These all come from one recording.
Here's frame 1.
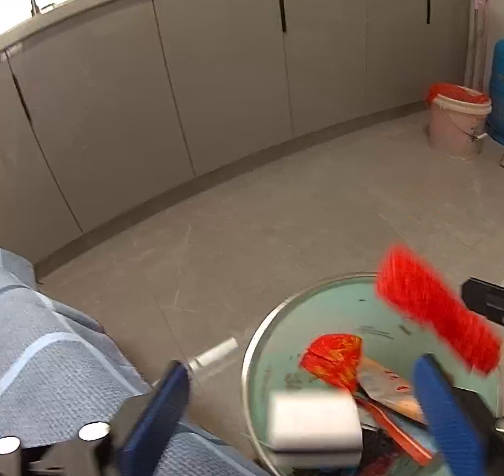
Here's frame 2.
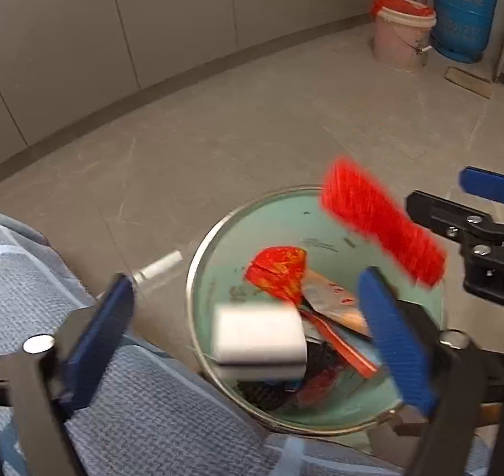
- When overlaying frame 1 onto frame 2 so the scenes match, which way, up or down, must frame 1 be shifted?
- Up.
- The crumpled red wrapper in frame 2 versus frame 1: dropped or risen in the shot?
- Risen.
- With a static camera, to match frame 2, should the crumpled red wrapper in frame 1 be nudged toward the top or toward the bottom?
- Toward the top.
